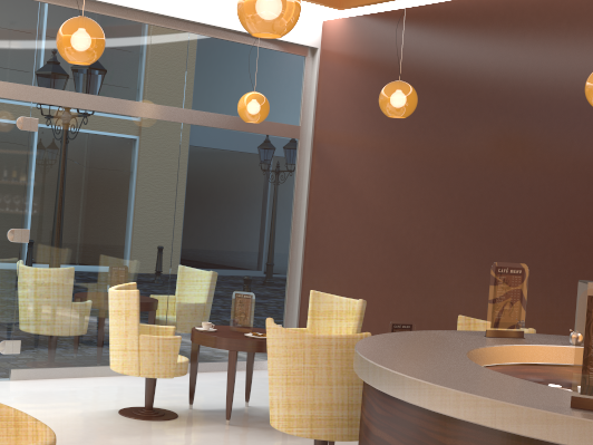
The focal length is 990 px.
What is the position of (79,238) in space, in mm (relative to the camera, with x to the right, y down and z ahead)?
(-2012, 146, 9051)

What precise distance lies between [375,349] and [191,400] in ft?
12.9

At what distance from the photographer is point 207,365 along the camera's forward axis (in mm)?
10112

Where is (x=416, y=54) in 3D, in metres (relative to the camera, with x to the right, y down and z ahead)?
(1.15, -1.63, 9.70)

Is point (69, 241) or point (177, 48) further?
point (177, 48)

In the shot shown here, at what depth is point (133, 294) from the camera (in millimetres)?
7463

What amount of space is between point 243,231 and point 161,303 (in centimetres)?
123

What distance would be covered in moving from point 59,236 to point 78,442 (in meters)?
2.66

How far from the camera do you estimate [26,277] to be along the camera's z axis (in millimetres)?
8717

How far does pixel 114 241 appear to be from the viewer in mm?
9299

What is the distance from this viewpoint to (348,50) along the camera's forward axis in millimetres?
10434

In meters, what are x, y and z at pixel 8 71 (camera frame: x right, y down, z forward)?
(-2.53, -1.32, 8.49)

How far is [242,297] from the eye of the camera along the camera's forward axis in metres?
8.18

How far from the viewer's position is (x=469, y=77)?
9156 millimetres

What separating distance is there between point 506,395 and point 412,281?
5937 millimetres

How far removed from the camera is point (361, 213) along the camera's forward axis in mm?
10158

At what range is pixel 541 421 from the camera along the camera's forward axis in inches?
134

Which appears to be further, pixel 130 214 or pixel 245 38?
pixel 245 38

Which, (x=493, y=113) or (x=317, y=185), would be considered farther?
(x=317, y=185)

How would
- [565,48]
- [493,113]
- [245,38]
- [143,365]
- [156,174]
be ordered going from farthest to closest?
[245,38] → [156,174] → [493,113] → [565,48] → [143,365]

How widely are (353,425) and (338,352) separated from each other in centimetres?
47

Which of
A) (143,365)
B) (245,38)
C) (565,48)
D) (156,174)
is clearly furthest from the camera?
(245,38)

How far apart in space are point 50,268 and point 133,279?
0.90 metres
